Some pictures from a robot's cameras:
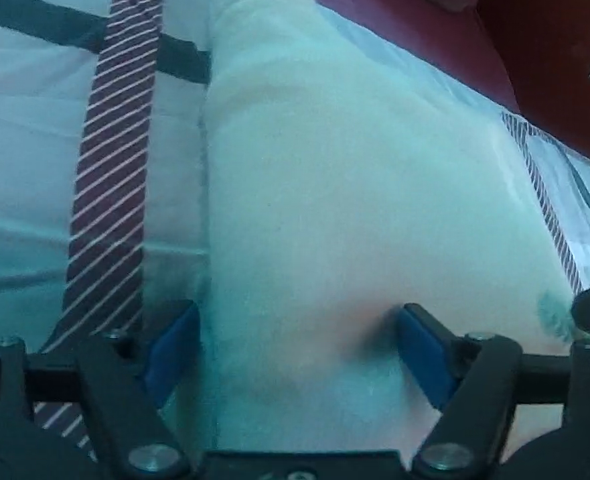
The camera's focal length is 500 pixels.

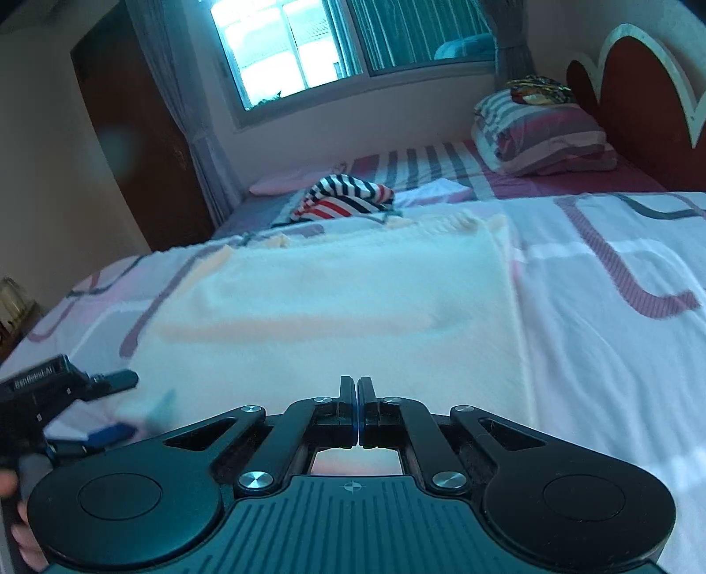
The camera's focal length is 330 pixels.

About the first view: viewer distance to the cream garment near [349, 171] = 18 centimeters.
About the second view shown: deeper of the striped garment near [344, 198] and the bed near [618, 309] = The striped garment.
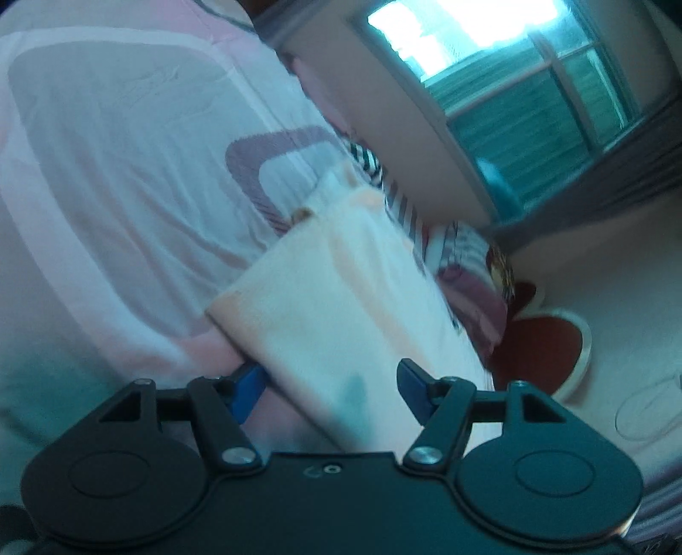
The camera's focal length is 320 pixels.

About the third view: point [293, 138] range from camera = 27 centimeters.
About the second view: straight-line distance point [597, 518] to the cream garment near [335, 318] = 24 centimeters.
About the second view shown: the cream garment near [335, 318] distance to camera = 27 centimeters.
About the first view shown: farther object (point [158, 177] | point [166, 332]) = Point [158, 177].
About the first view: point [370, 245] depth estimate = 16 centimeters.
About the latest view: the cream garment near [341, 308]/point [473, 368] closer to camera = The cream garment near [341, 308].
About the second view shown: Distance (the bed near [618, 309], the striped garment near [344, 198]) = 75 centimeters.
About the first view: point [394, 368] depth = 15 centimeters.
